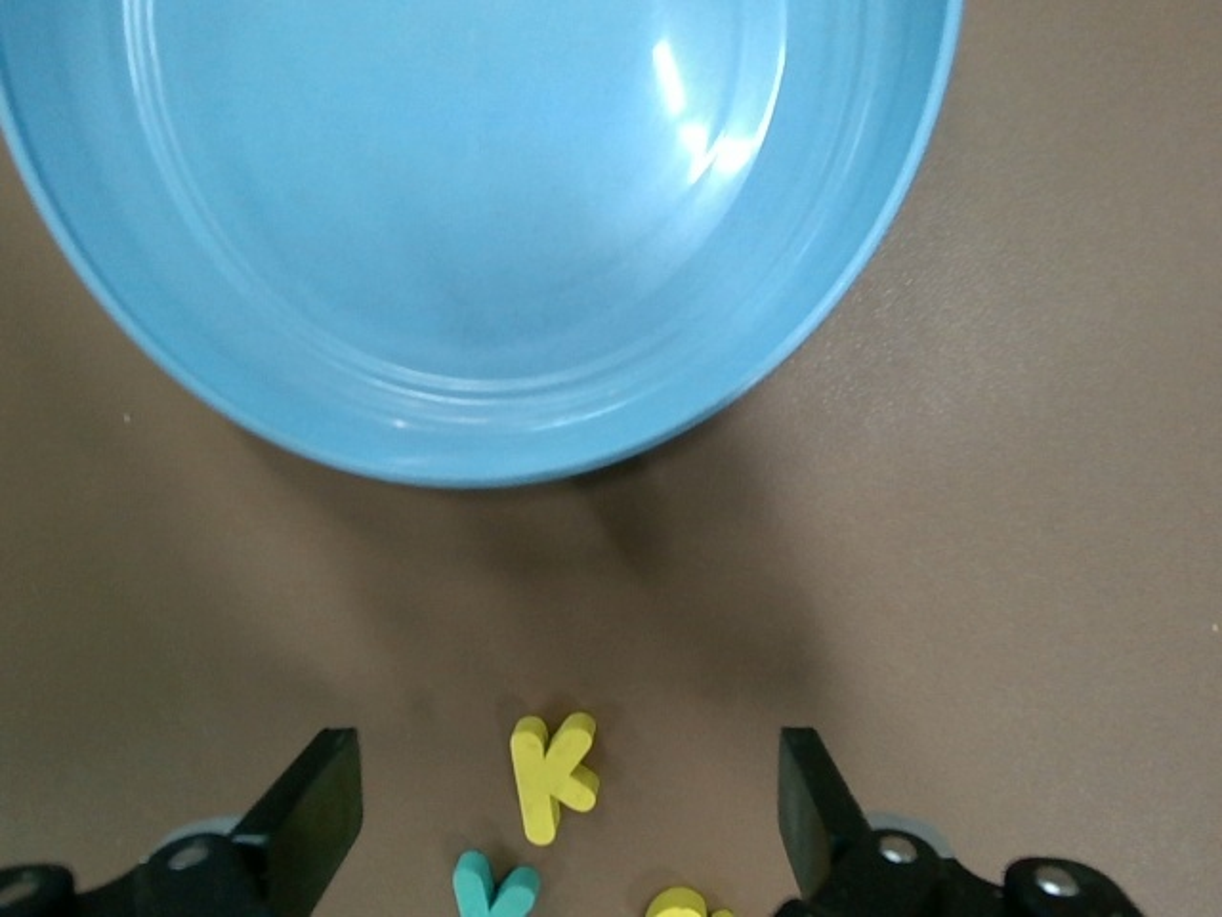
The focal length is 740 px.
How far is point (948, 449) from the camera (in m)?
0.18
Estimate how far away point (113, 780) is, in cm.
21.5
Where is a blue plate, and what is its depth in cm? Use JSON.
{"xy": [480, 230], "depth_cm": 17.2}
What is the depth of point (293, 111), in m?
0.17
